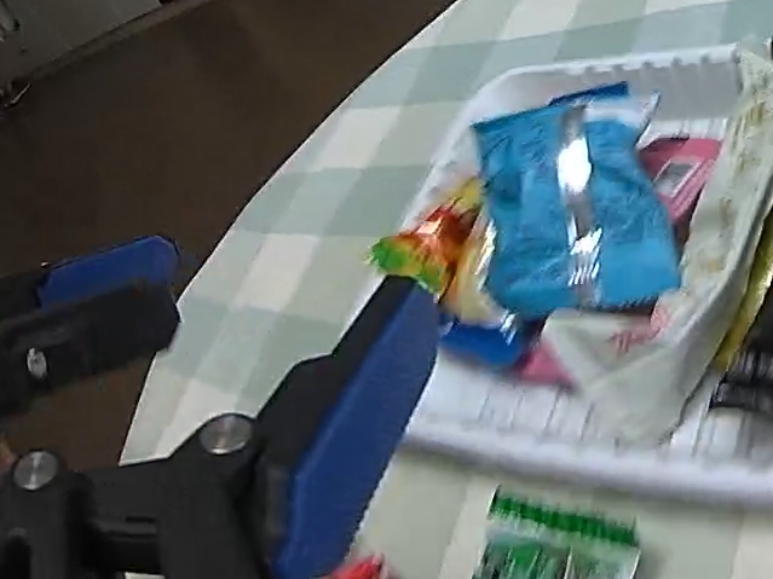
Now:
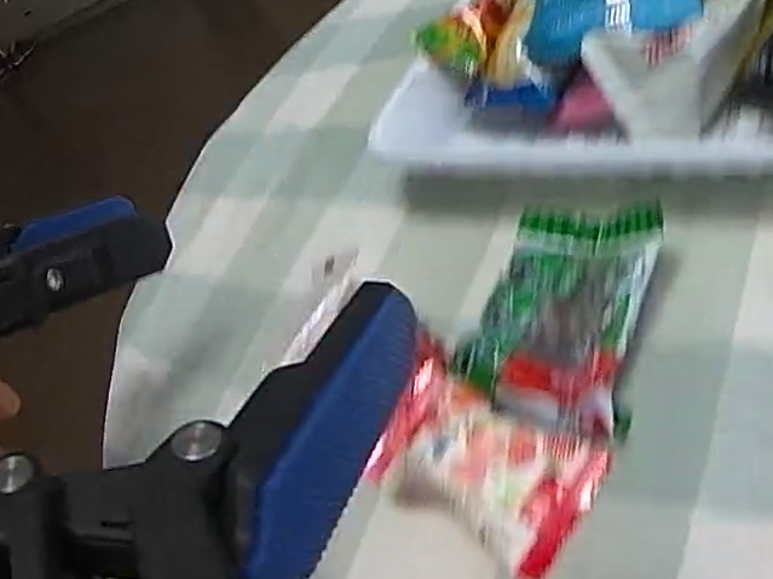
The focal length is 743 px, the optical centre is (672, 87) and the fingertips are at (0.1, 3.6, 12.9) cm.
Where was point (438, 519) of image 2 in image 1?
out of view
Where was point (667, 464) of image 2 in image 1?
out of view
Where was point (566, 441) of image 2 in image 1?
out of view
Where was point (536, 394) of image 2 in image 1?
out of view
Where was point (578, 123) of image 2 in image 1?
[548, 379]
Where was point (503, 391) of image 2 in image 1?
out of view
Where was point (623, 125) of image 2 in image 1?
[594, 405]
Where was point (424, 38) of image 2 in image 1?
[379, 254]
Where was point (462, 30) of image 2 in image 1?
[418, 251]
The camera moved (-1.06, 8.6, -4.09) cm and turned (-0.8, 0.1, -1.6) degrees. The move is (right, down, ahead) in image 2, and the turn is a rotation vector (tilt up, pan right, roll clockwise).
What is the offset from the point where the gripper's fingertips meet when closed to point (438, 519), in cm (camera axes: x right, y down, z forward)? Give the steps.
Match in image 1: out of view, so can't triangulate
Estimated depth ≈ 18.8 cm
Right of the camera ≈ -7.0 cm
Down from the camera ≈ 13.0 cm
From the fingertips = (right, down, depth) − fingertips = (-7.0, 13.0, 18.8) − (0.1, 3.6, 12.9) = (-7.1, 9.4, 5.9) cm
Is that point where the fingertips would close? no
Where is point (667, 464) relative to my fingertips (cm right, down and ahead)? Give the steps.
Match in image 1: out of view, so can't triangulate
Estimated depth ≈ 18.4 cm
Right of the camera ≈ -0.1 cm
Down from the camera ≈ 10.3 cm
From the fingertips = (right, down, depth) − fingertips = (-0.1, 10.3, 18.4) − (0.1, 3.6, 12.9) = (-0.2, 6.7, 5.5) cm
Is that point where the fingertips would close? no
